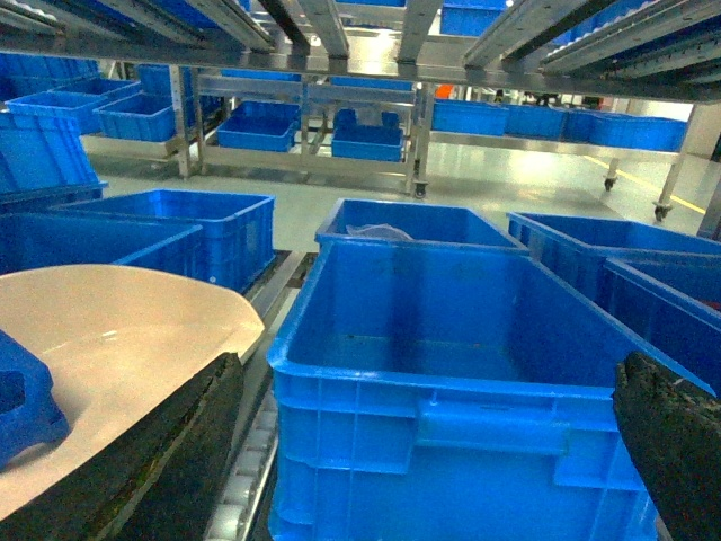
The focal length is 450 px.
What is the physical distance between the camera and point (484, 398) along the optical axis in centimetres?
31.1

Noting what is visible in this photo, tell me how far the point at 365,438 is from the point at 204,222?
1.905 feet

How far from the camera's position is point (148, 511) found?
0.072m

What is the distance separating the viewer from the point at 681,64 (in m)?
0.798

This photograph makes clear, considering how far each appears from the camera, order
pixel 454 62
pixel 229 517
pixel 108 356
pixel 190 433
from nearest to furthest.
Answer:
pixel 190 433 → pixel 108 356 → pixel 229 517 → pixel 454 62

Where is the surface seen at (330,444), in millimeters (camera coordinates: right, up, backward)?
(-29, -120, -330)

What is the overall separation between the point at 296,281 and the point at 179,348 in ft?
2.154

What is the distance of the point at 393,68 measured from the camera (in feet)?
3.320

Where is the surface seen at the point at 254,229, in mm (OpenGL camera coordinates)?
(-254, 110, -989)

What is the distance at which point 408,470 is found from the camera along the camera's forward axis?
0.335 m

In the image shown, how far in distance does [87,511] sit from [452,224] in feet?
3.463

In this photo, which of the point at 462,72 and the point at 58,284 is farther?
the point at 462,72

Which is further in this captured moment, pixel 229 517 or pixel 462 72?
pixel 462 72

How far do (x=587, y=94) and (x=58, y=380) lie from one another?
3.376ft

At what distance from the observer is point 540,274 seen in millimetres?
644

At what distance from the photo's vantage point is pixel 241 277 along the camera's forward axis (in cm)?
93.7

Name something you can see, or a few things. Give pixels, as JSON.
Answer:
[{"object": "smaller bin", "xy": [411, 224]}, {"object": "open blue crate", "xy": [451, 371]}]

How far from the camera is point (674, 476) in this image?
80 millimetres
